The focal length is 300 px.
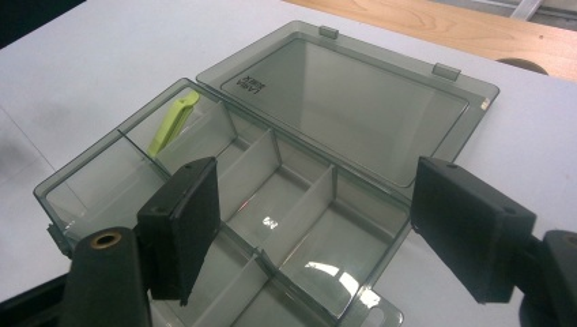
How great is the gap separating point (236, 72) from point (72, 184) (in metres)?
0.152

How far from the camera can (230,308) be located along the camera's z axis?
15.4 cm

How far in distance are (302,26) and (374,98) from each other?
0.410 feet

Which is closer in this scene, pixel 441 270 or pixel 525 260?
pixel 525 260

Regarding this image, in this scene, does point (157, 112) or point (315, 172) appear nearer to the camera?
point (315, 172)

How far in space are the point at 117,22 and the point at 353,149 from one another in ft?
1.198

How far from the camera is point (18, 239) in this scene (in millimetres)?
224

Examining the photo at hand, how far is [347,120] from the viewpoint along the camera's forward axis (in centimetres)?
23.8

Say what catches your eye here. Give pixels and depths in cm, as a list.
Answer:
- yellow-green strip (173,123): 22.9 cm
- lid (354,102): 24.7 cm

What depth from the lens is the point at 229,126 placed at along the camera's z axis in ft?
0.756

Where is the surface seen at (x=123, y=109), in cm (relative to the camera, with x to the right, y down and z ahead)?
(-16.2, -5.2, 29.0)

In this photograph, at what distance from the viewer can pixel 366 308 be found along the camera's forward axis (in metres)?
0.130

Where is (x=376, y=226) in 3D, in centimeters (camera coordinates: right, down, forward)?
(5.6, 4.0, 18.6)

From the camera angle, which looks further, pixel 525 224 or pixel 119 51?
pixel 119 51

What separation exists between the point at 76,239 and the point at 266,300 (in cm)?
11.7

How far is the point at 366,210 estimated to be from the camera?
18.5 centimetres

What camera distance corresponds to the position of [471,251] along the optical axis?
72 millimetres

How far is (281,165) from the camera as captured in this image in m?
0.222
